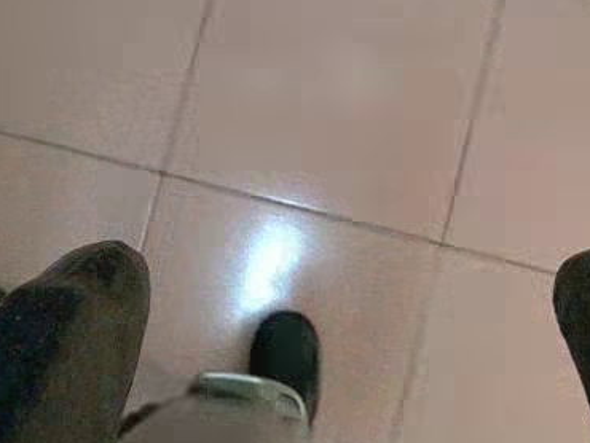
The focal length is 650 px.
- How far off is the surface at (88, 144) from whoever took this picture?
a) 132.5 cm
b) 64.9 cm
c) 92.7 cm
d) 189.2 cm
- b)
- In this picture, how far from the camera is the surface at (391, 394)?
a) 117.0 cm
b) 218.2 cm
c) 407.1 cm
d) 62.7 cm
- d)
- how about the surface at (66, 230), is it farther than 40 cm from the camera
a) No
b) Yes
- b)
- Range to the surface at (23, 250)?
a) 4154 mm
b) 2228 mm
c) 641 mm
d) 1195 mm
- c)
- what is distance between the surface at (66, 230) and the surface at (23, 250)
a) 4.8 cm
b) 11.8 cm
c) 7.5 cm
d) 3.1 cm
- a)
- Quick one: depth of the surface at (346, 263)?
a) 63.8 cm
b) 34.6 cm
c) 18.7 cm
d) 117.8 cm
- a)
